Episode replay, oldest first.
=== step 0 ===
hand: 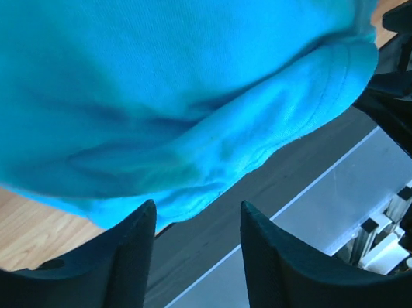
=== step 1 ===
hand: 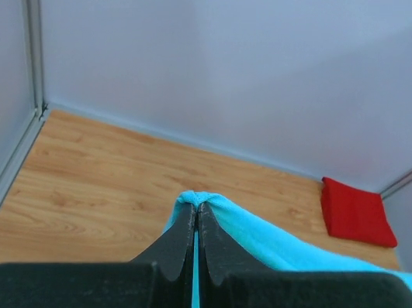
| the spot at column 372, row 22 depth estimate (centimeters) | 67 |
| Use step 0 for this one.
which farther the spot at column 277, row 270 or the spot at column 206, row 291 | spot at column 206, row 291 |
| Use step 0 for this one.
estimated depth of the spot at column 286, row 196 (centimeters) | 33 |
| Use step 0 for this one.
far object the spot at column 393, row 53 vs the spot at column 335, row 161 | spot at column 335, row 161 |
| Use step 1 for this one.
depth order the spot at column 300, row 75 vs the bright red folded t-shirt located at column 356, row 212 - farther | bright red folded t-shirt located at column 356, row 212 |
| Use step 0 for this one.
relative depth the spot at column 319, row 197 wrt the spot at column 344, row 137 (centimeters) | 7 |
